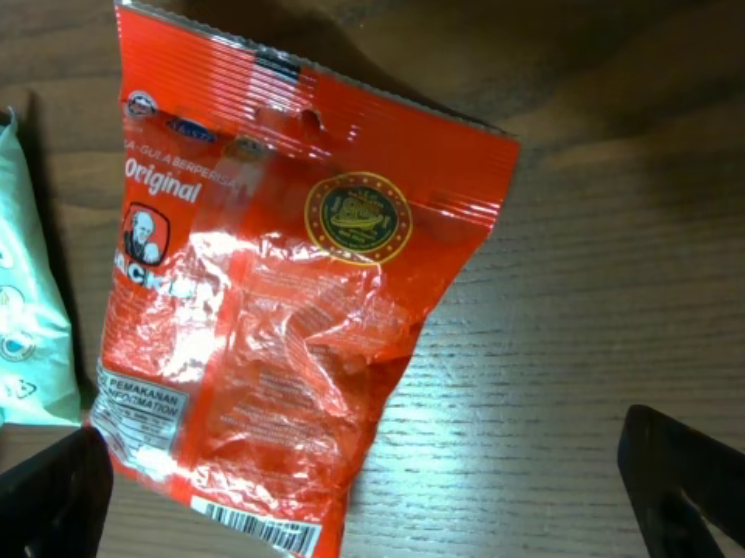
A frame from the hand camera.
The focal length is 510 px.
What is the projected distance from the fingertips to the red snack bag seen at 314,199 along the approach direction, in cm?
Estimated 6.0 cm.
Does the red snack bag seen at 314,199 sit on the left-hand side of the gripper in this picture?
Yes.
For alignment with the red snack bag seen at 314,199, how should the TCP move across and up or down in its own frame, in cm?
Move the gripper 1.1 cm left and 3.4 cm up.
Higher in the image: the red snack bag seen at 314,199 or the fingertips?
The red snack bag seen at 314,199 is higher in the image.
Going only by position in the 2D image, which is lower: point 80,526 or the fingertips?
In the 2D image, point 80,526 appears lower than the fingertips.
